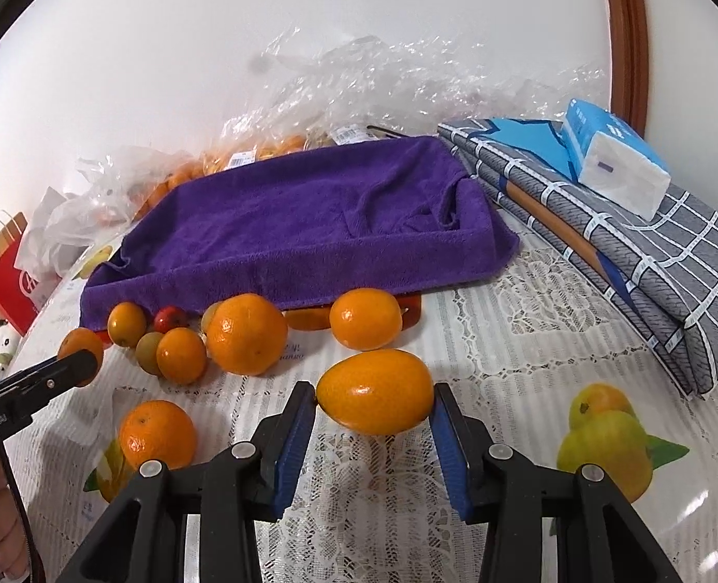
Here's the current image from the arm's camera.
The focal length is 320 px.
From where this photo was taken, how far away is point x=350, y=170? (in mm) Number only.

328

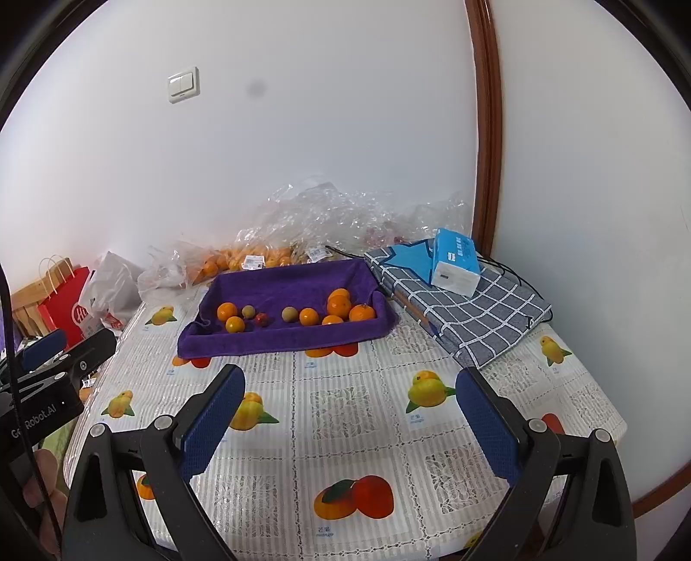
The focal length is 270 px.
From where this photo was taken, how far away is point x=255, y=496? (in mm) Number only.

213

